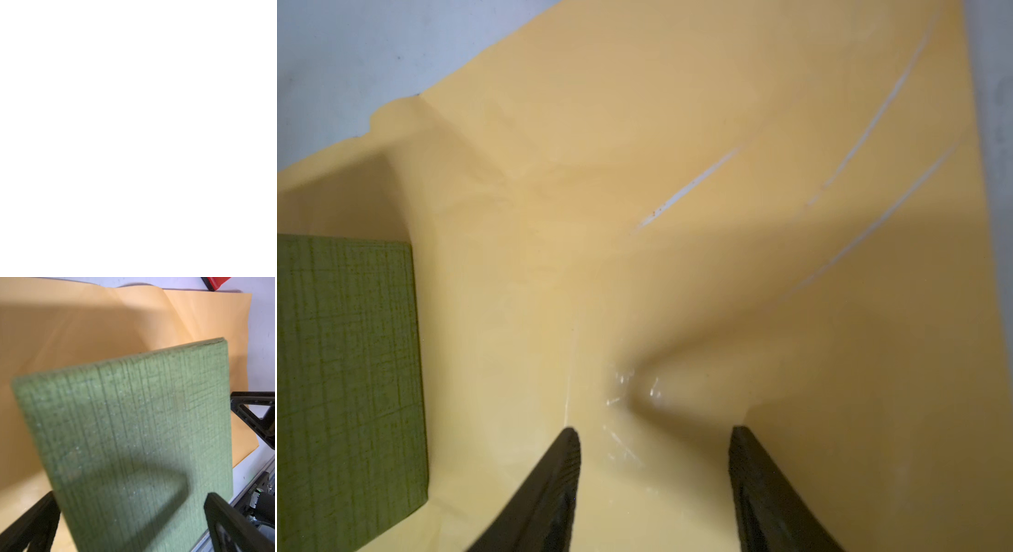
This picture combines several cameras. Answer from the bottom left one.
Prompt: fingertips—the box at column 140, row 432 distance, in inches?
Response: ~1.8 in

